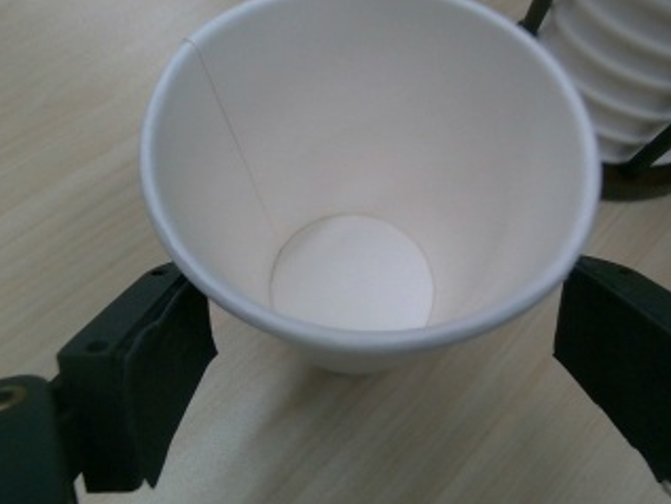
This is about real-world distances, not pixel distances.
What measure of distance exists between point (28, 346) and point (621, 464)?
206 millimetres

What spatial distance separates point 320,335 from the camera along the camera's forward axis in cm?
7.5

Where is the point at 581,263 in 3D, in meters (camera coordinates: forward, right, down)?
(0.088, 0.047, 0.002)

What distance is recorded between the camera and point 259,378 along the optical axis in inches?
6.25

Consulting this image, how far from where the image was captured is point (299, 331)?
75 millimetres

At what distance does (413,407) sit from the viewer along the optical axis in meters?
0.156

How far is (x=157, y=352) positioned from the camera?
73 mm

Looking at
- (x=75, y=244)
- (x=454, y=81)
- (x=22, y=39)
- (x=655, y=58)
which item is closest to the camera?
(x=454, y=81)

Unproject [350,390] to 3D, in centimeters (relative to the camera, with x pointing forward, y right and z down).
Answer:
(15.8, 0.5, 4.8)

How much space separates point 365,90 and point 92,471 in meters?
0.109

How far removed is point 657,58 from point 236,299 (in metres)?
0.153

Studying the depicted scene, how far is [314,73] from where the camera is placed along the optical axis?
124 millimetres

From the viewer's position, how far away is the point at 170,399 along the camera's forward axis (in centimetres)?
7.9

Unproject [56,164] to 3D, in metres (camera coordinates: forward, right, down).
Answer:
(0.193, -0.117, -0.037)

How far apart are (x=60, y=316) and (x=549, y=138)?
168 mm

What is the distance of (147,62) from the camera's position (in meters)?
0.218

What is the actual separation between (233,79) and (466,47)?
0.190 feet

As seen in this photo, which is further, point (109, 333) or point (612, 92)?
point (612, 92)

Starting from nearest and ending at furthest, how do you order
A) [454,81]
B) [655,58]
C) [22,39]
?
[454,81], [655,58], [22,39]

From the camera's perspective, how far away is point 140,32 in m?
0.227

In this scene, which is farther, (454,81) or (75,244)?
(75,244)

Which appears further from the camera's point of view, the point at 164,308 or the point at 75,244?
the point at 75,244

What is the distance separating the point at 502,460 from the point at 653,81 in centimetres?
13.3
